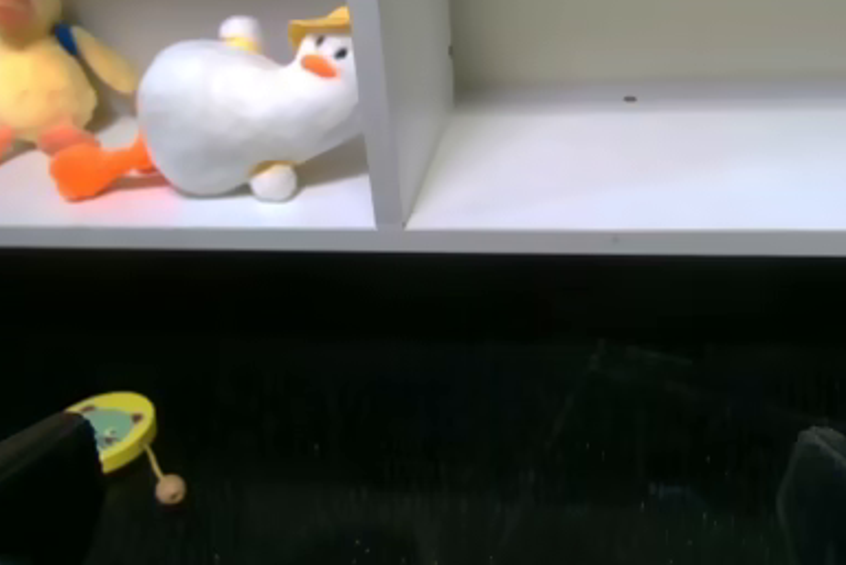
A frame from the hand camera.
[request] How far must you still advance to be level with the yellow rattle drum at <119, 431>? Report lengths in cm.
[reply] 16.5 centimeters
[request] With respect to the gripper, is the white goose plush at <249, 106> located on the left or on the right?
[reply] left
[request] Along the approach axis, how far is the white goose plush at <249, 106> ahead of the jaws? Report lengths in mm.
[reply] 241 millimeters
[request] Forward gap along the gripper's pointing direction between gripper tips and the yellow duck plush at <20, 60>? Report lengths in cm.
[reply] 33.0 centimeters
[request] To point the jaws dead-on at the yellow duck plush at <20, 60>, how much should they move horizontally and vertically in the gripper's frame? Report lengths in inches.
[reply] left: 9.9 inches and down: 1.8 inches
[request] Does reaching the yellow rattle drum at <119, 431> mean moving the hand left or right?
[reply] left
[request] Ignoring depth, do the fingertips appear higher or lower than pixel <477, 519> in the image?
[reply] higher
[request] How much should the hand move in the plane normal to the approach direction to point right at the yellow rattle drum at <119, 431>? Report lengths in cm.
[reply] left: 15.1 centimeters and down: 17.0 centimeters
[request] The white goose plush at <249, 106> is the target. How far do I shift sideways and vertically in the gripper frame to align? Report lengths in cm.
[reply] left: 9.4 centimeters and down: 4.1 centimeters
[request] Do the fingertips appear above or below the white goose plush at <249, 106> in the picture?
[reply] below
